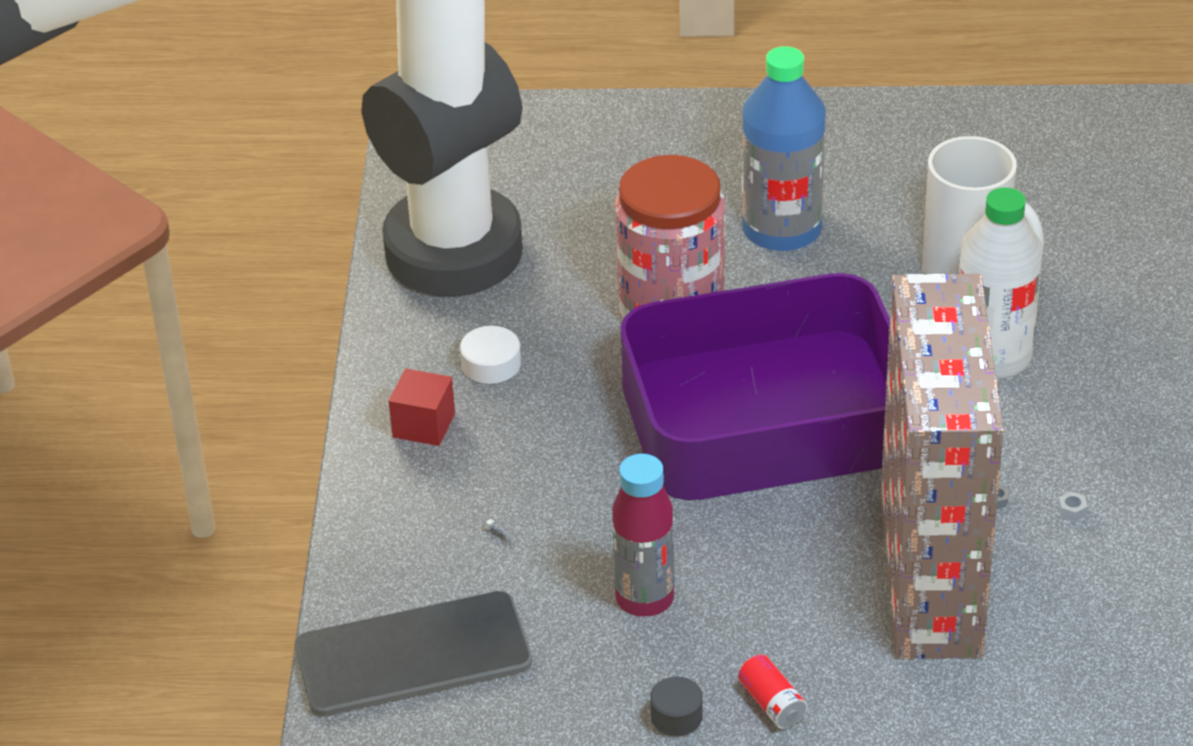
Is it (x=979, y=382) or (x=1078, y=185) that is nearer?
(x=979, y=382)

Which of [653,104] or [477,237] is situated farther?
[653,104]

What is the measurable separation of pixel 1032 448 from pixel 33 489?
1.560 meters

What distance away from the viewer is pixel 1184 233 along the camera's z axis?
2317mm

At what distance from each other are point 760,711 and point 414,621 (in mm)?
260

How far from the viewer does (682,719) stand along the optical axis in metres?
1.915

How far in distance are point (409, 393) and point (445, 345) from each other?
0.108 meters

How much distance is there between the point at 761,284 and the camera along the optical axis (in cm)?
219.0

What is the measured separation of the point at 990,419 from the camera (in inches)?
72.11

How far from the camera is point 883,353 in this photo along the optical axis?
2.181 m

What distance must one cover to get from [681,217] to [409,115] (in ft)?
0.749

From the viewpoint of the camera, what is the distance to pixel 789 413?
85.19 inches

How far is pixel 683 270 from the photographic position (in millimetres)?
2178

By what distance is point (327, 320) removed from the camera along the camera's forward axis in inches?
139.05

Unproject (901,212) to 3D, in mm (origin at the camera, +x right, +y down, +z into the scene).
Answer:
(258, -136, 2350)

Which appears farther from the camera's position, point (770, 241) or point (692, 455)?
point (770, 241)

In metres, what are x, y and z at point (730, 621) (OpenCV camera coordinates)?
(0.097, 0.179, 2.007)

